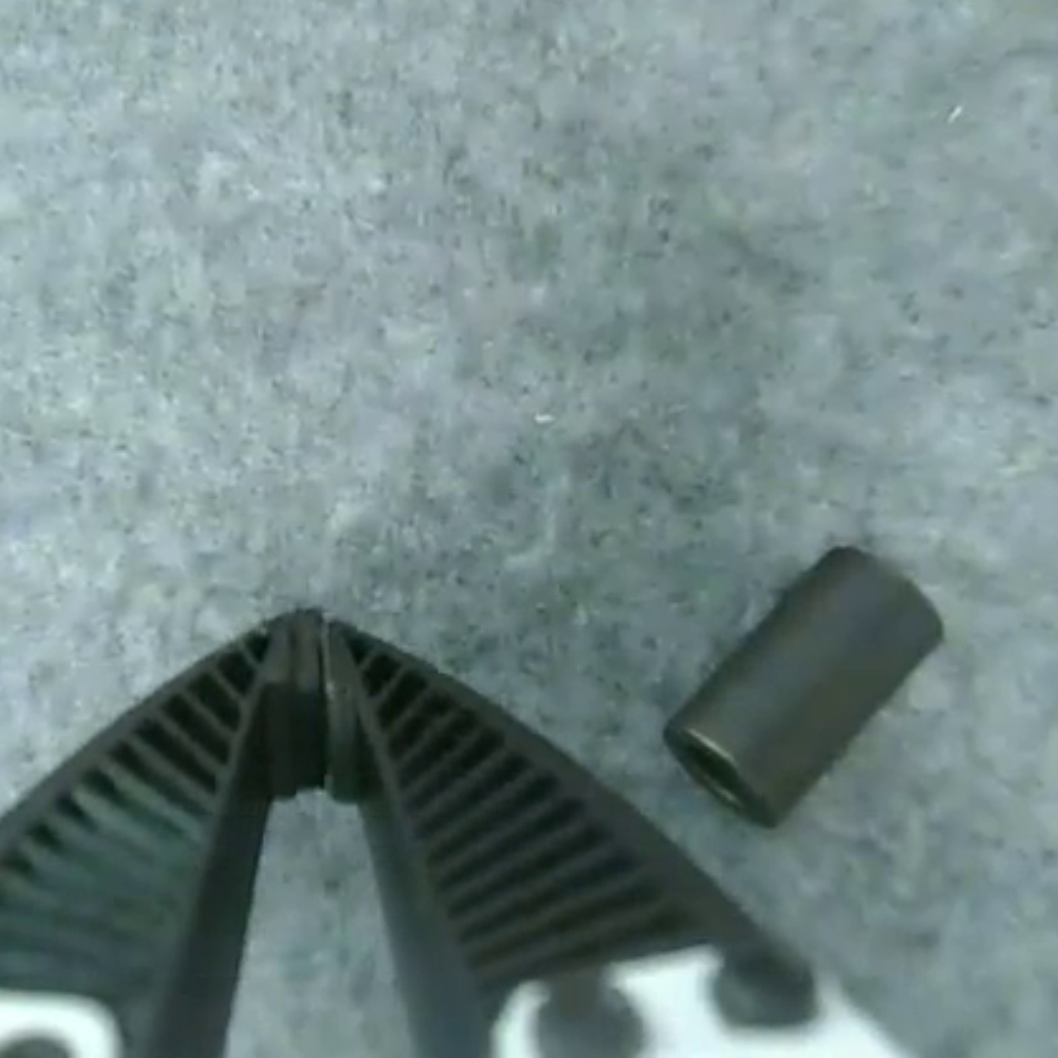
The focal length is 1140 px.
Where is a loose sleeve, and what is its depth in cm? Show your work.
Position in the image: (803, 687)
Edge pixels: (709, 788), (900, 575)
Span in the image = √((900 - 709)² + (788 - 575)²) = 286 px
Actual span ≈ 3.6 cm
Depth = focal length · actual span / span in the image = 1140 · 3.6 / 286 = 14.3 cm
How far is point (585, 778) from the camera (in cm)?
9.8
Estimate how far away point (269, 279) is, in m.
0.171
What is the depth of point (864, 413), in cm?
16.8
